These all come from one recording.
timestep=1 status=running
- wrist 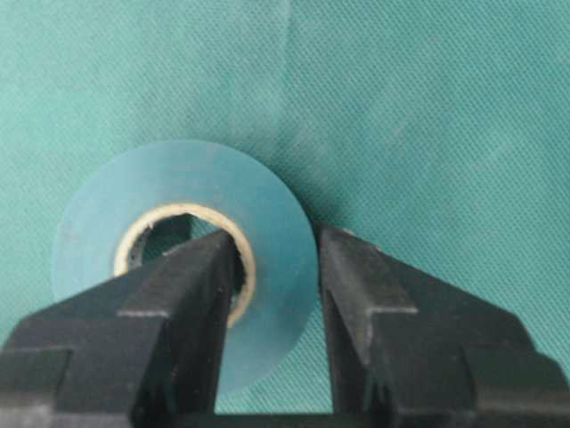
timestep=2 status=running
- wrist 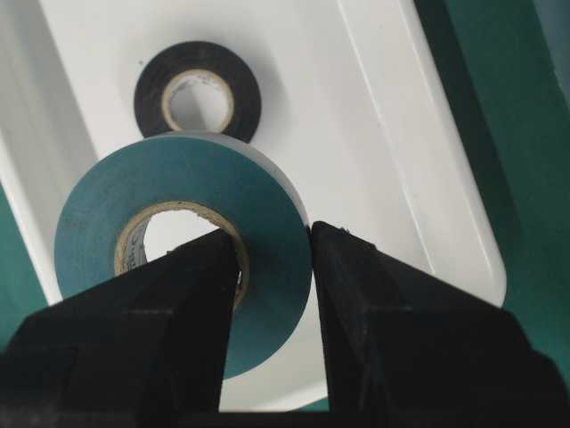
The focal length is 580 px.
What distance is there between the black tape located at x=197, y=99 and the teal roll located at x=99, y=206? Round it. They're about 0.19 m apart.
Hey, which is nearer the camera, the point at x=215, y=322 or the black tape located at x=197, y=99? That's the point at x=215, y=322.
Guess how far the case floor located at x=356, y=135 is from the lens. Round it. I'd estimate 0.33 m.
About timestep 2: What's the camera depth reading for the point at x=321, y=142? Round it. 0.33 m.
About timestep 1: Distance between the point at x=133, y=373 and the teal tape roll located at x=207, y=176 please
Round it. 0.07 m
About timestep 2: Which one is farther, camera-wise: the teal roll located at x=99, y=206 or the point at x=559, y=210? I'd go with the point at x=559, y=210.
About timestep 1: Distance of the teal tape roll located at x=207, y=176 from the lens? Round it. 0.14 m or so.
